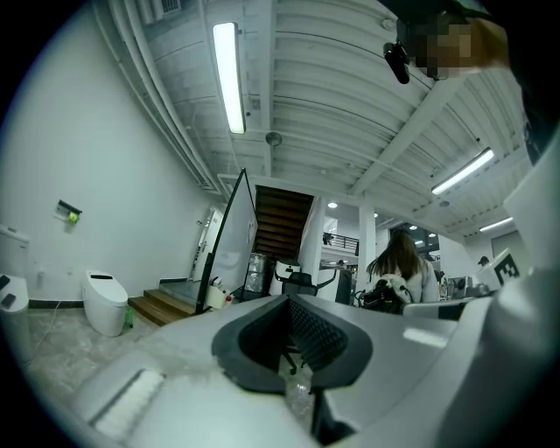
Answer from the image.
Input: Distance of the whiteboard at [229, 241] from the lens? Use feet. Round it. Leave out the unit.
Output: 3
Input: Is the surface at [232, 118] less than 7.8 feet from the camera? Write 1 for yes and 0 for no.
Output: 1
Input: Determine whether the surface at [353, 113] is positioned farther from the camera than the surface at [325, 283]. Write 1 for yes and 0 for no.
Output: 0
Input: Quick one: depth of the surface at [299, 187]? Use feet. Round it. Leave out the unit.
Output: 8
